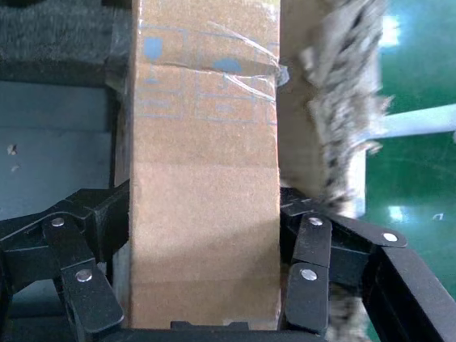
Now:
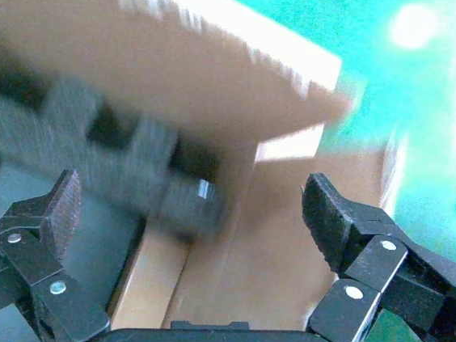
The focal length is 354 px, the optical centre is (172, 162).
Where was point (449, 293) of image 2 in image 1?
on the gripper
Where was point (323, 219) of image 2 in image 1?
on the gripper
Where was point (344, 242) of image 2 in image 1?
on the gripper
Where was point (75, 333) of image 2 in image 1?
on the gripper
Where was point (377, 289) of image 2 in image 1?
on the gripper
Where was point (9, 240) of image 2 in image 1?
on the gripper
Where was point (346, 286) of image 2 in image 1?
on the gripper
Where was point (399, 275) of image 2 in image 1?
on the gripper
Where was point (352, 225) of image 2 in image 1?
on the gripper
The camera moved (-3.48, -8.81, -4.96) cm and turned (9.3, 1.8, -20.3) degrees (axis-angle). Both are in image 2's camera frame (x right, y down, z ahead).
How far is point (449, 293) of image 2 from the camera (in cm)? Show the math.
Same point in image 1: it moves with the camera, so can't triangulate
Estimated depth ≈ 8.6 cm
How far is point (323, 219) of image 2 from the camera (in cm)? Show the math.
Same point in image 1: it moves with the camera, so can't triangulate
Estimated depth ≈ 13.0 cm
